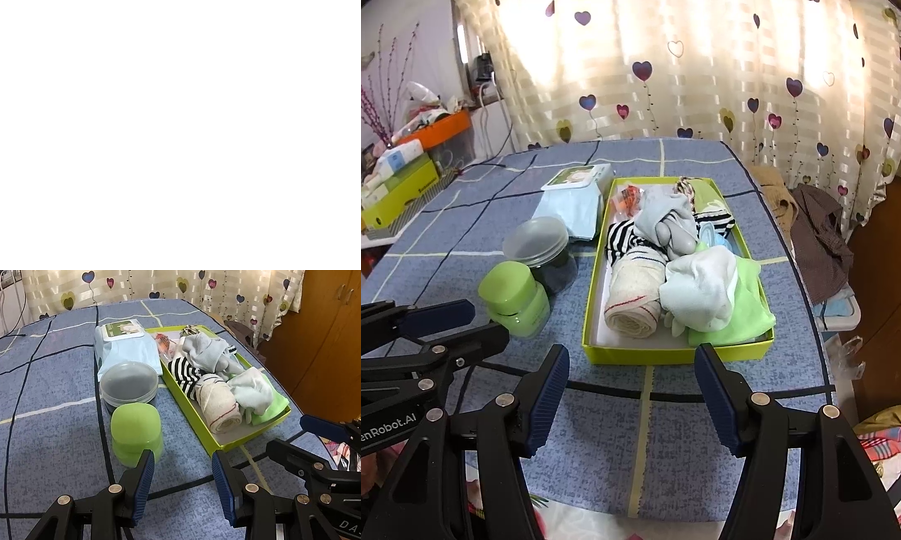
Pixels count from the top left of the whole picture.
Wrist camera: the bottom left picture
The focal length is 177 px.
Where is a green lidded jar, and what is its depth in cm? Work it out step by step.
Location: (137, 434)
Opposite edges: (112, 437), (162, 432)
Apparent size = sqrt((162 - 112)^2 + (437 - 432)^2) = 50 px
Physical size: about 4.6 cm
Distance = focal length * physical size / apparent size = 177 * 4.6 / 50 = 16.3 cm
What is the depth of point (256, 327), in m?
0.89
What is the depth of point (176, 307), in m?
0.54
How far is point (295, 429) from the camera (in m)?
0.26
